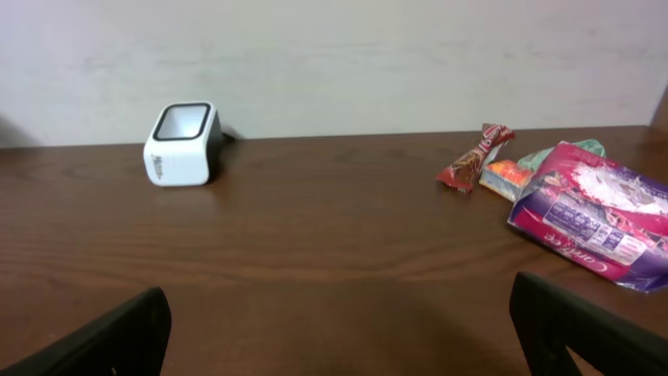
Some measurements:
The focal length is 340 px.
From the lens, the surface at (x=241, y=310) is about 29.5 centimeters away.
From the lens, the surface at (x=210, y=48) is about 54.4 centimeters away.
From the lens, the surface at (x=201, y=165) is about 46.8 centimeters away.
